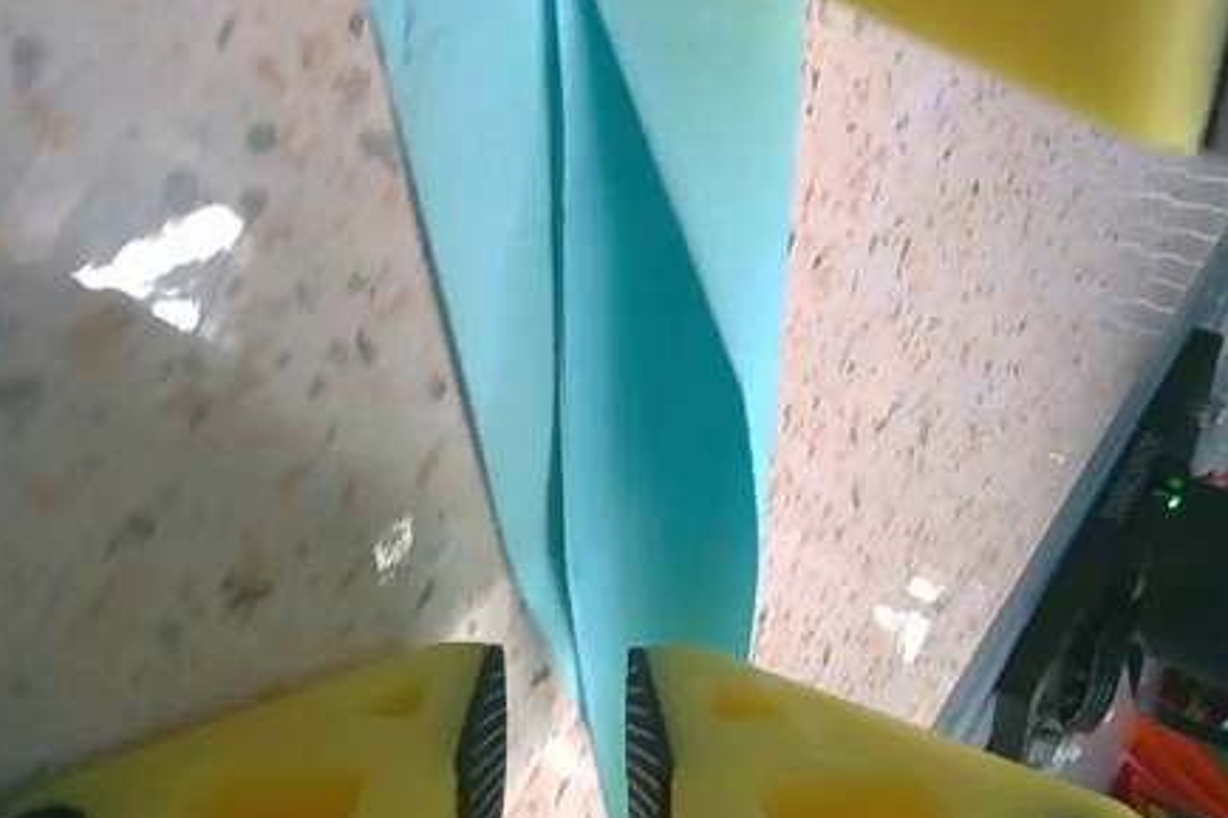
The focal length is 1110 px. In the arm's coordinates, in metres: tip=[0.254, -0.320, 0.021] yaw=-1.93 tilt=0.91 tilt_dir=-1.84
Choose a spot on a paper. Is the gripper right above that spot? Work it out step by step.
Paper: pixel (592, 72)
Going straight down, the gripper lands at: (465, 636)
Error right in the picture ≈ 0.013 m
Error up in the picture ≈ 0.050 m
Picture right, in the arm's axes = (cos(yaw), sin(yaw)) = (cos(-1.93), sin(-1.93)) = (-0.352, -0.936)
Picture up, in the arm's axes = (-sin(yaw), cos(yaw)) = (0.936, -0.352)
Move = error right × picture right + error up × picture up = 0.013 × (-0.352, -0.936) + 0.050 × (0.936, -0.352) = (0.042, -0.030) m
Goal = tip + move = (0.254, -0.320) + (0.042, -0.030) = (0.296, -0.350) m
Distance to move = √(0.042² + (-0.030)²) = 0.052 m
Lined up (within 0.02 m)? 0.052 ≥ 0.02, so no
